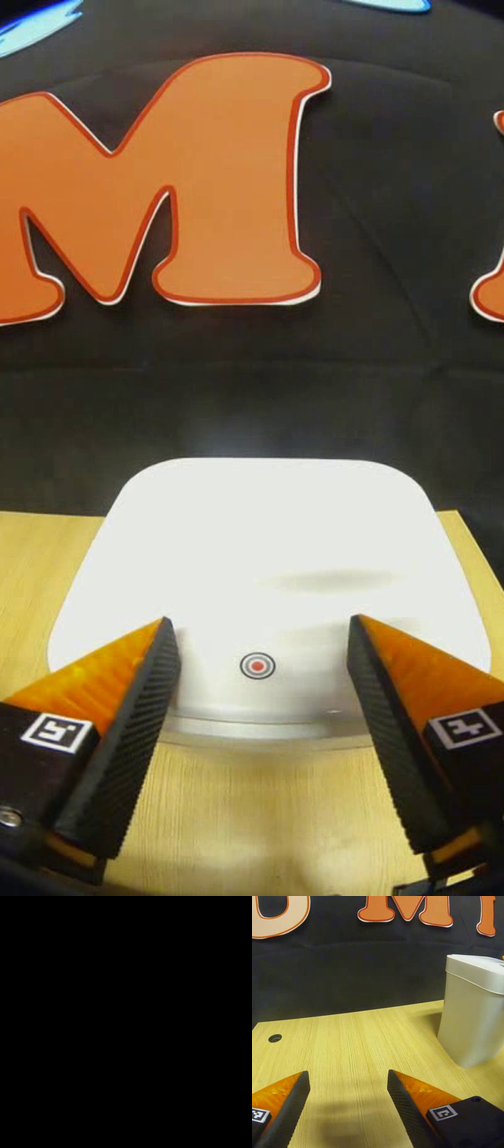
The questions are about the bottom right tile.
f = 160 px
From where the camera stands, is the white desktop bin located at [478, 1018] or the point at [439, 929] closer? the white desktop bin located at [478, 1018]
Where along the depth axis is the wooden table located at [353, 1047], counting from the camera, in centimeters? about 47.1 centimeters
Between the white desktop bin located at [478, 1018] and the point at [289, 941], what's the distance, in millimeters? about 554 millimeters
